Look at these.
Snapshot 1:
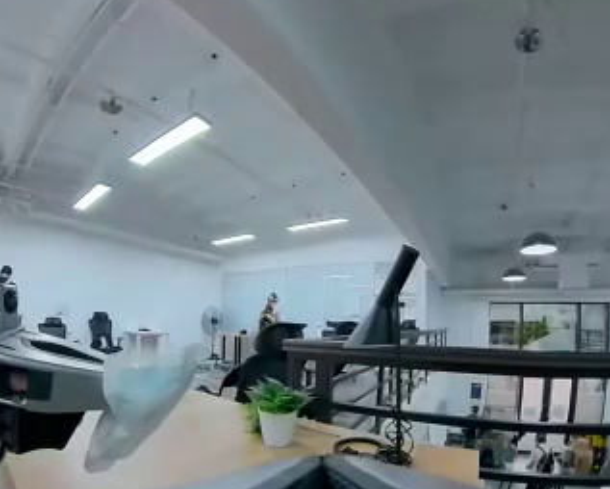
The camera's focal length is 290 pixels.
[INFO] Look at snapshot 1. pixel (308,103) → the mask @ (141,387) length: 1.56 meters
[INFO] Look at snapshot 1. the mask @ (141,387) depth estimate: 0.15 meters
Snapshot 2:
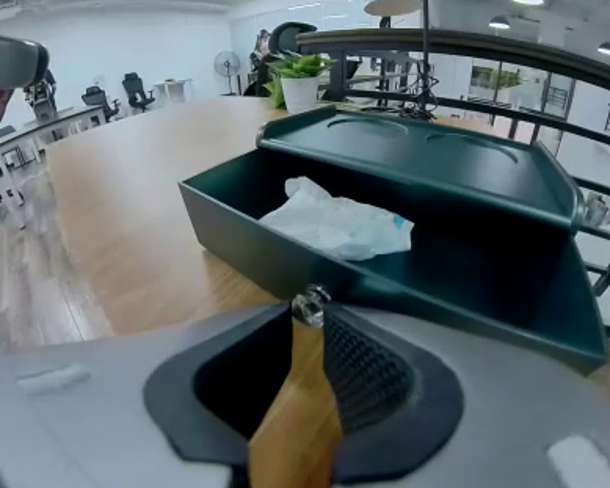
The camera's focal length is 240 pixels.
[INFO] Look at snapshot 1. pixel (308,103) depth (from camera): 1.48 meters
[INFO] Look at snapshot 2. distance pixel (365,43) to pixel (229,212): 0.92 meters
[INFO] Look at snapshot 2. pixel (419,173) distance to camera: 0.14 meters
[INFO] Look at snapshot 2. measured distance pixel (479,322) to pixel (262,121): 0.59 meters
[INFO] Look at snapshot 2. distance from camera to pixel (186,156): 0.36 meters
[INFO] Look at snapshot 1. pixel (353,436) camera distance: 0.72 meters
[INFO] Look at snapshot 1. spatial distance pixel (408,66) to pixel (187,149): 3.29 meters
